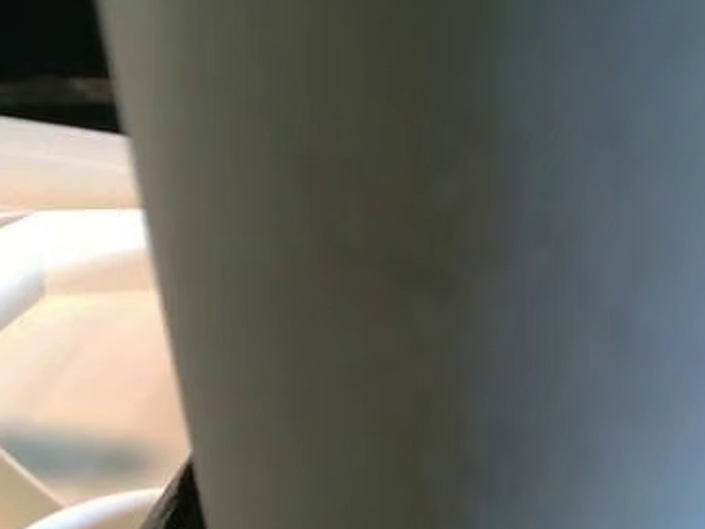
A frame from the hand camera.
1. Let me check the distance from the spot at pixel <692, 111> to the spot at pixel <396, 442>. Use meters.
0.03 m
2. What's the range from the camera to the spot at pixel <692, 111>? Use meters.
0.04 m
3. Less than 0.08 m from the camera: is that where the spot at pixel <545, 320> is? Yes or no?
Yes
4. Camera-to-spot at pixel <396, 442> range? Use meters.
0.05 m
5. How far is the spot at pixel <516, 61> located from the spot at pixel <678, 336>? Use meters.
0.02 m
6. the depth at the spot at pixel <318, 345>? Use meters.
0.05 m
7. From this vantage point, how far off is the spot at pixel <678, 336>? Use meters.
0.05 m
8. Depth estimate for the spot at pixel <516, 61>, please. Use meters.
0.04 m
